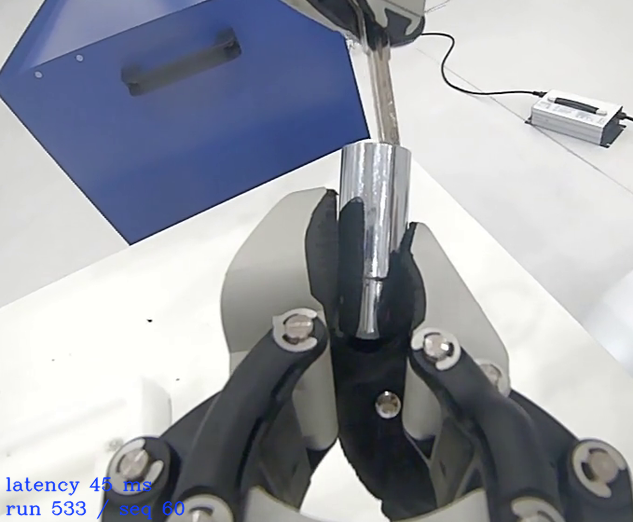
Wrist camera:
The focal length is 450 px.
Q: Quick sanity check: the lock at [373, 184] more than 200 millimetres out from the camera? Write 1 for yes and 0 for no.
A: 0
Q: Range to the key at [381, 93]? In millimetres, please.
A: About 121 millimetres.
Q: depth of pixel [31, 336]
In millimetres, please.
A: About 552 millimetres.
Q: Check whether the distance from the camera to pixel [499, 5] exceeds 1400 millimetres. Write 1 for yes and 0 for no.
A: 1
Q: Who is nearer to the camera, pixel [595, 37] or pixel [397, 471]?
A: Pixel [397, 471].
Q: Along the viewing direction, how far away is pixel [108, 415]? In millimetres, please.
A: About 402 millimetres.
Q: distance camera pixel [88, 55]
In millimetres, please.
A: About 524 millimetres.
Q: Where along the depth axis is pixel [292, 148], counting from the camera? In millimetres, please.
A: About 658 millimetres.
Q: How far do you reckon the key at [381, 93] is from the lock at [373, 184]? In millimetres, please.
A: About 28 millimetres.
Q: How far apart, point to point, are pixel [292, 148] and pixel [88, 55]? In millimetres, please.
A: About 273 millimetres.
